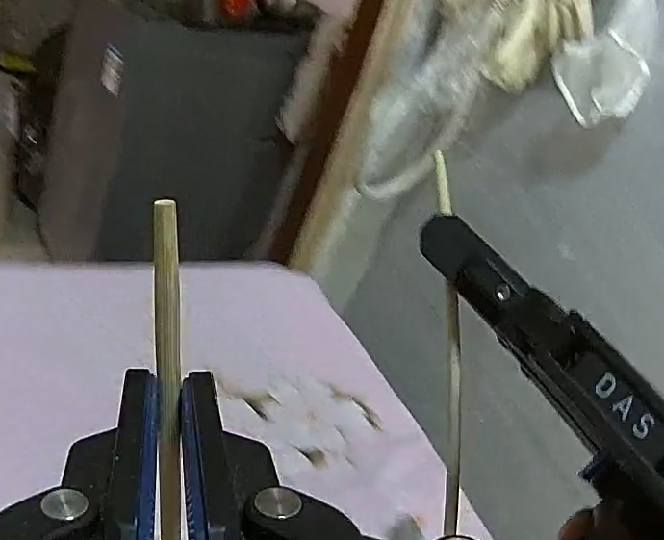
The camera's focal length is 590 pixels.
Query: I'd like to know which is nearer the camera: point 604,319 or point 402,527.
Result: Point 402,527, it seems.
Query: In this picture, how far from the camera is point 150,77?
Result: Somewhere near 117.8 cm.
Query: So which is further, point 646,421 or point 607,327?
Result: It's point 607,327.
